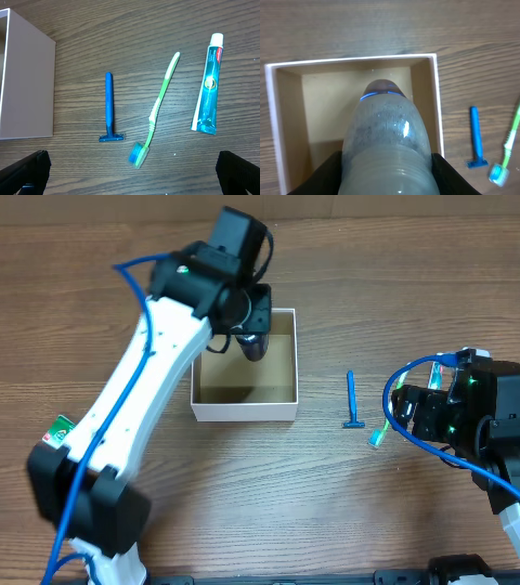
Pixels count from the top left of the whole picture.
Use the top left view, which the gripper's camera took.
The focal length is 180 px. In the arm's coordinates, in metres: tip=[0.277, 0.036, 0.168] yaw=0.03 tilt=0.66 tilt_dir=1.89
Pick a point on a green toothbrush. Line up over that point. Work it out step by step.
Green toothbrush: at (156, 110)
Where the gripper would land: (156, 142)
Gap right in the image ≈ 0.001 m
Gap up in the image ≈ 0.047 m
Image right, in the arm's axes = (cos(yaw), sin(yaw)) = (cos(0.03), sin(0.03)) = (1.000, 0.030)
Image up, in the arm's axes = (-sin(yaw), cos(yaw)) = (-0.030, 1.000)
Move = gap right × image right + gap up × image up = 0.001 × (1.000, 0.030) + 0.047 × (-0.030, 1.000) = (0.000, 0.047) m
Target = tip + move = (0.277, 0.036) + (0.000, 0.047) = (0.277, 0.083) m
Distance to move = √(0.000² + 0.047²) = 0.047 m
Lined up to begin with (within 0.02 m)? 0.047 ≥ 0.02, so no
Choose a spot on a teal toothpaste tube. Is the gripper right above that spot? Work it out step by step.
Teal toothpaste tube: at (209, 92)
Where the gripper would land: (156, 142)
Gap right in the image ≈ 0.076 m
Gap up in the image ≈ 0.070 m
Image right, in the arm's axes = (cos(yaw), sin(yaw)) = (cos(0.03), sin(0.03)) = (1.000, 0.030)
Image up, in the arm's axes = (-sin(yaw), cos(yaw)) = (-0.030, 1.000)
Move = gap right × image right + gap up × image up = 0.076 × (1.000, 0.030) + 0.070 × (-0.030, 1.000) = (0.074, 0.072) m
Target = tip + move = (0.277, 0.036) + (0.074, 0.072) = (0.351, 0.108) m
Distance to move = √(0.074² + 0.072²) = 0.103 m
Lined up (within 0.02 m)? 0.103 ≥ 0.02, so no
